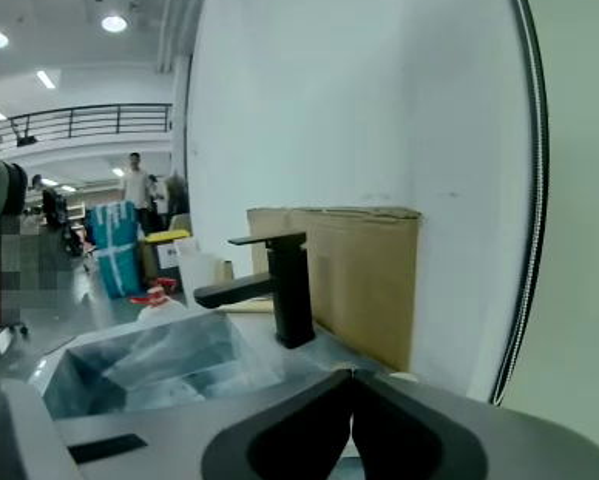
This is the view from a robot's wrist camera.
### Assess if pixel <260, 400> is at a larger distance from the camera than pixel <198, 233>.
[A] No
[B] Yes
[A] No

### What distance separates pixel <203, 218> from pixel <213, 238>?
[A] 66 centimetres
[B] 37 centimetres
[B] 37 centimetres

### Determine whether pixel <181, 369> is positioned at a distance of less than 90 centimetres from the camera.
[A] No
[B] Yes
[B] Yes

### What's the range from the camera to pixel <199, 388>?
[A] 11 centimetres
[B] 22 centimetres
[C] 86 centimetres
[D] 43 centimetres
[D] 43 centimetres

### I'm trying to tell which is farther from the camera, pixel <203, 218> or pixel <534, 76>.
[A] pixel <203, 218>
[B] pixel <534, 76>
[A] pixel <203, 218>

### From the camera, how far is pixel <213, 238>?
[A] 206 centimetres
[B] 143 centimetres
[B] 143 centimetres

